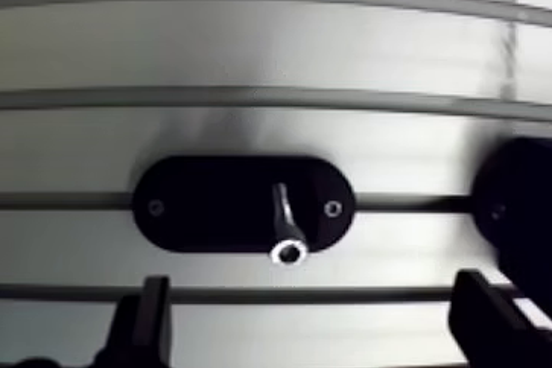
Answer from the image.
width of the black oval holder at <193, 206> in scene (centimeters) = 4
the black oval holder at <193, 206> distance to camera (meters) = 0.26
